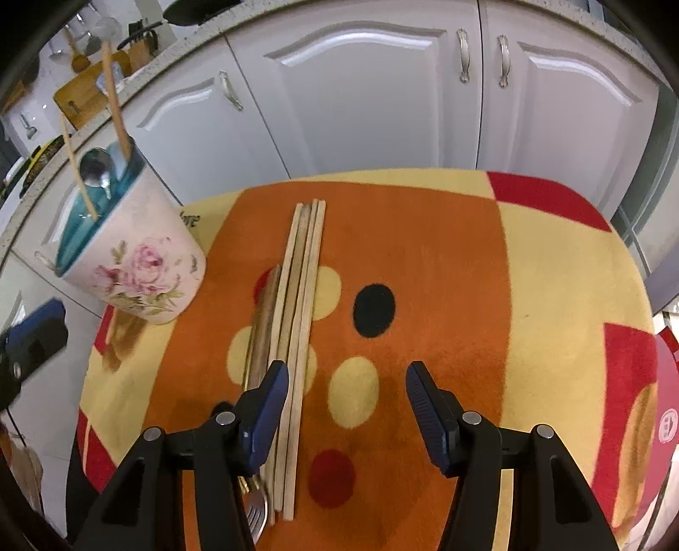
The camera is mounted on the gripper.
Question: Nearer to camera: the floral cup seen at x=136, y=271, or the metal fork seen at x=257, y=515?
Answer: Of the two, the floral cup seen at x=136, y=271 and the metal fork seen at x=257, y=515, the one nearest the camera is the metal fork.

Question: Give me the depth of the mat seen at x=425, y=254. Report lengths in mm. Roughly is fine.
Answer: The distance between the lens and the mat seen at x=425, y=254 is 174mm.

Question: If you measured straight from point x=131, y=288 to the floral cup seen at x=136, y=271 with a ruler, what would you get in mm? Roughly is fine.
Answer: As the crow flies, point x=131, y=288 to the floral cup seen at x=136, y=271 is 15mm.

Question: When you look at this picture and think about how far things are from the camera, which would you say is nearer, point x=408, y=206 or point x=431, y=87?
Answer: Out of point x=408, y=206 and point x=431, y=87, closest to the camera is point x=408, y=206.

Question: I'm trying to figure out if point x=482, y=154 or point x=131, y=288 is closer to the camera. Which?
Answer: Comparing point x=482, y=154 with point x=131, y=288, the nearer to the camera is point x=131, y=288.

